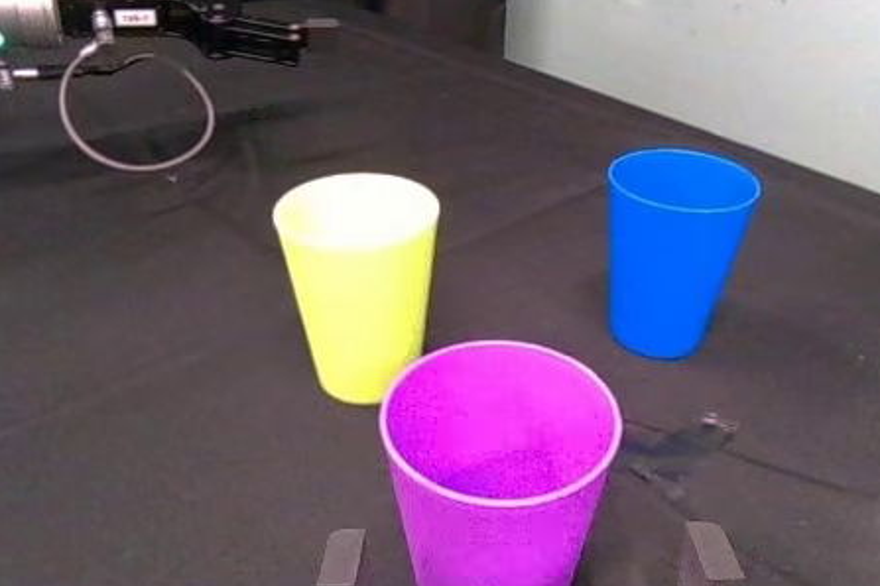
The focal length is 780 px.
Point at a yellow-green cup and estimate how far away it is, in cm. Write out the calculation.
Location: (371, 331)
Endpoints: (299, 304), (431, 267)
Size in pixels = sqrt((431 - 299)^2 + (304 - 267)^2) = 137 px
True size: about 5.3 cm
Distance = focal length * true size / size in pixels = 780 * 5.3 / 137 = 30.2 cm
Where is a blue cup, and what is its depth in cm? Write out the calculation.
Location: (658, 292)
Endpoints: (685, 150), (685, 356)
Size in pixels = 356 - 150 = 206 px
True size: about 9.5 cm
Distance = focal length * true size / size in pixels = 780 * 9.5 / 206 = 36.0 cm
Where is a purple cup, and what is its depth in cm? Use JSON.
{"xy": [501, 431], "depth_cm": 24.5}
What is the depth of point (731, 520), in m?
0.281
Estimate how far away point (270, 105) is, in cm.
62.4
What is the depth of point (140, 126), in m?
0.578
